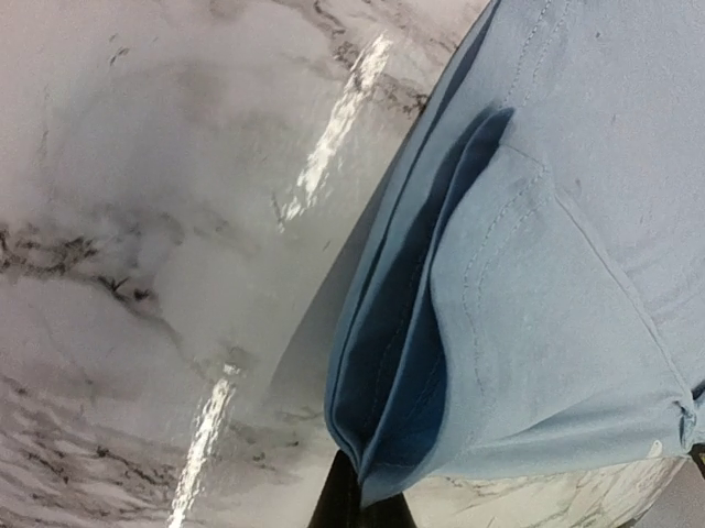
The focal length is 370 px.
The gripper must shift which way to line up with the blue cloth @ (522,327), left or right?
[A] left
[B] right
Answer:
B
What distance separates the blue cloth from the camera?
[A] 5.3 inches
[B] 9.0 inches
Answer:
A
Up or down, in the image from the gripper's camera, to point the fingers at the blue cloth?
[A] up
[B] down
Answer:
A
